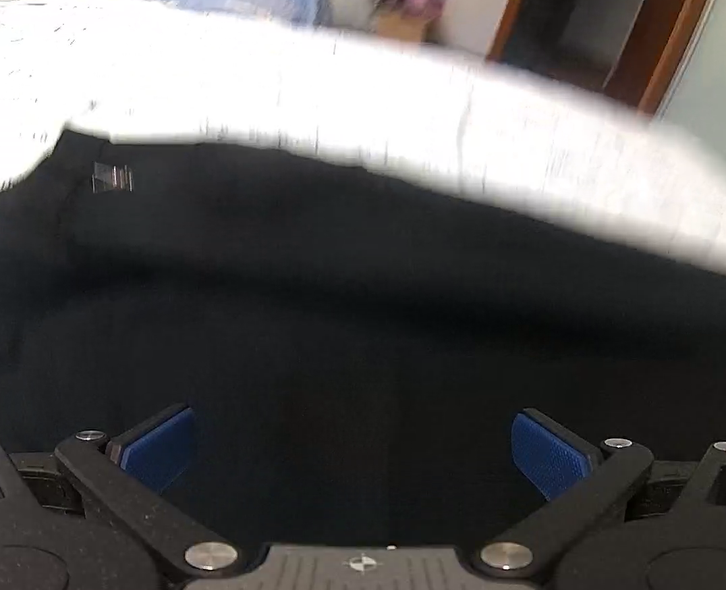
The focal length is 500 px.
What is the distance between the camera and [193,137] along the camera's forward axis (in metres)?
0.38

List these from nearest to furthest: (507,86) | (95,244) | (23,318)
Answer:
(23,318) → (95,244) → (507,86)

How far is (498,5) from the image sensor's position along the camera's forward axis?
219.4cm

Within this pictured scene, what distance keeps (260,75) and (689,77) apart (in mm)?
1439

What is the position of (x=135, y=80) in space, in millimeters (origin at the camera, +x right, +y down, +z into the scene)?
(-233, -219, 446)

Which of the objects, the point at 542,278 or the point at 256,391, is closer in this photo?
the point at 256,391

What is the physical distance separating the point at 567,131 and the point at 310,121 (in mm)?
349

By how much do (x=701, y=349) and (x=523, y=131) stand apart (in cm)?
32.7

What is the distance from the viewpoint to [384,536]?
198 mm

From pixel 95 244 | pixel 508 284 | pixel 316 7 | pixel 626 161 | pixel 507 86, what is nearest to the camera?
pixel 95 244

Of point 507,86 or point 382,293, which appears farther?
point 507,86

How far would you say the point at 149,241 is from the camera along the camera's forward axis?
0.27 meters

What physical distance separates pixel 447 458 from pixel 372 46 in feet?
1.98

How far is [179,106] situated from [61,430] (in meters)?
0.33

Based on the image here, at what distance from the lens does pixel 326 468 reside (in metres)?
0.22

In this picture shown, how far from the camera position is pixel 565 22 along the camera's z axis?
341.4 centimetres

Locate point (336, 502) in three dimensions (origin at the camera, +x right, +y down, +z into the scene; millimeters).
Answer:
(-12, 90, 205)

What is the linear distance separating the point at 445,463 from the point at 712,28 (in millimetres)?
1641

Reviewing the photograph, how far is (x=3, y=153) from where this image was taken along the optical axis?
318 millimetres

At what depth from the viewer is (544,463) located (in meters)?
0.12

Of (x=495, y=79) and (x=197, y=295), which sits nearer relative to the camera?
(x=197, y=295)

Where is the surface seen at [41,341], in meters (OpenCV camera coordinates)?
(-0.165, 0.024, 0.220)

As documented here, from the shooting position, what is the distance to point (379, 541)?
19.6 cm
